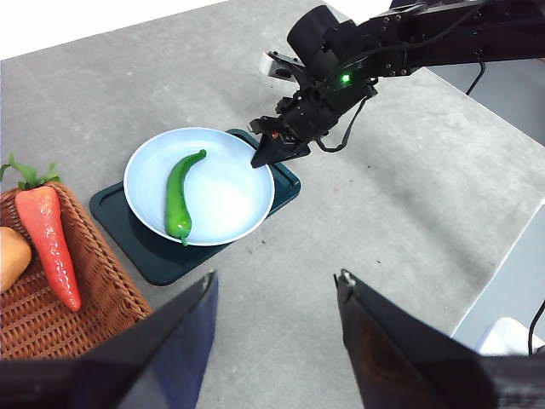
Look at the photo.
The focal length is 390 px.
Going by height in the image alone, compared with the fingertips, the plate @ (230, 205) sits higher.
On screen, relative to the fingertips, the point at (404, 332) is lower.
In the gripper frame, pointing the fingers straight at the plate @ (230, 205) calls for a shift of 6.9 cm left and 12.2 cm down.
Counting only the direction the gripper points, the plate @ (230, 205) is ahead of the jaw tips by 40.0 cm.
